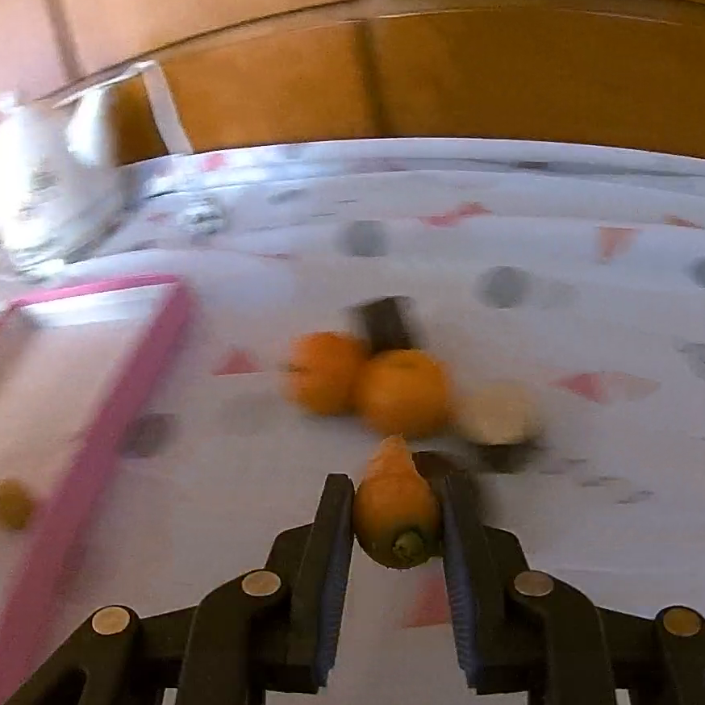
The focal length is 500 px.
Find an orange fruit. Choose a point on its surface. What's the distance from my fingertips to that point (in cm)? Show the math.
Where the fingertips would meet: at (399, 491), depth: about 12.9 cm
Orange fruit: at (327, 362), depth: about 21.8 cm
Ahead = object depth - fingertip depth = 21.8 - 12.9 = 8.9 cm
Right of the fingertips: about -3.1 cm
Down from the fingertips: about -3.3 cm
Total distance = sqrt(ahead^2 + right^2 + down^2) = sqrt(8.9^2 + (-3.1)^2 + (-3.3)^2) = 10.0 cm
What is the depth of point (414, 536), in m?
0.103
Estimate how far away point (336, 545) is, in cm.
9.1
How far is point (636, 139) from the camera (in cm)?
37.1
